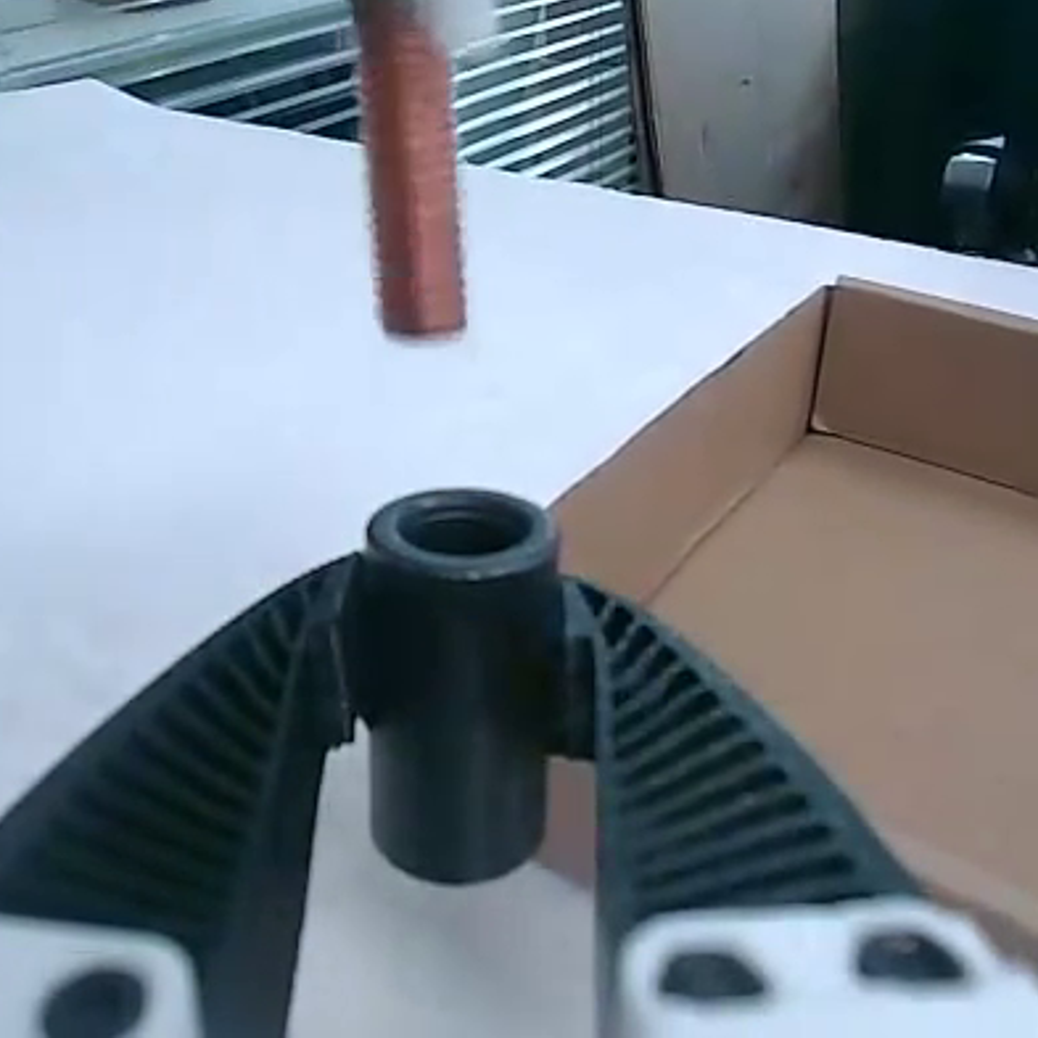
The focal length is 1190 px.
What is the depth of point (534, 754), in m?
0.13
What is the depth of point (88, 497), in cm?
30.8
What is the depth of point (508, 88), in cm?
91.4
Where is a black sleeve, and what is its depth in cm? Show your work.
Pixel: (460, 695)
Edges: (458, 489), (473, 879)
Apparent size = √((473 − 458)² + (879 − 489)²) = 390 px
Real size ≈ 4.1 cm
Depth = focal length × real size / apparent size = 1190 × 4.1 / 390 = 12.5 cm
